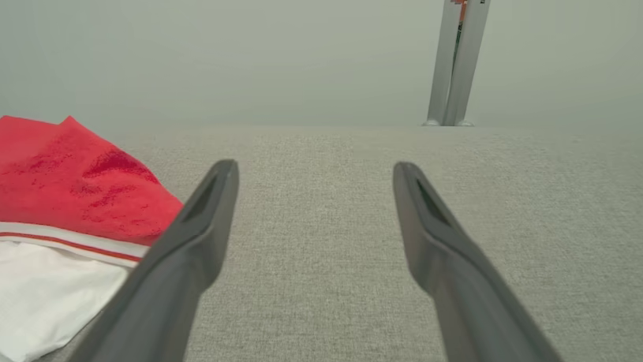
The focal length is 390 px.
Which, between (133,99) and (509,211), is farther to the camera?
(133,99)

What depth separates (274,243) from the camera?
11.51 inches

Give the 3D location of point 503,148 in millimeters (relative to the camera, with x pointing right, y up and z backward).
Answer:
(195, 36, -420)

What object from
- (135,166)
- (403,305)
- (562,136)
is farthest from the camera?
(562,136)

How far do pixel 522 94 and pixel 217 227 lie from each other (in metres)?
0.793

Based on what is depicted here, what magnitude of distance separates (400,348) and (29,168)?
10.56 inches

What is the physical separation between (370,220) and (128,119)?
26.51 inches

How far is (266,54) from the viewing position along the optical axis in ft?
2.319

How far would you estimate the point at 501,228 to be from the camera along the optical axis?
30.6cm

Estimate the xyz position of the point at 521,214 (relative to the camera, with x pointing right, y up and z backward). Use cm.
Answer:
(16.1, -2.7, -31.9)

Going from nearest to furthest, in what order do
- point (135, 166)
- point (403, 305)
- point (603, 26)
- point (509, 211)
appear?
point (403, 305) → point (135, 166) → point (509, 211) → point (603, 26)

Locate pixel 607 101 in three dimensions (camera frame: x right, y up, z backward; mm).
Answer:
(547, 153, -741)

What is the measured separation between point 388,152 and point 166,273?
1.157 ft

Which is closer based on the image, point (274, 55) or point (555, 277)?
point (555, 277)

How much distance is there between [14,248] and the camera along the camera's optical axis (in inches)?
10.03

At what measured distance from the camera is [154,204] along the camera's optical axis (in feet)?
0.850

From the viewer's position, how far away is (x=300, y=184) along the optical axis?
1.163 ft

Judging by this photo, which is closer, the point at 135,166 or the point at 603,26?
the point at 135,166

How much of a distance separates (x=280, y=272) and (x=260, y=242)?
1.30 inches

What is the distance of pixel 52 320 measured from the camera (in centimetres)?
22.5

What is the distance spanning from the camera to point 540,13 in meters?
0.656

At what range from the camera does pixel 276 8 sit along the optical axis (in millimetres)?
659

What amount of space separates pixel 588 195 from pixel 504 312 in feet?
1.126
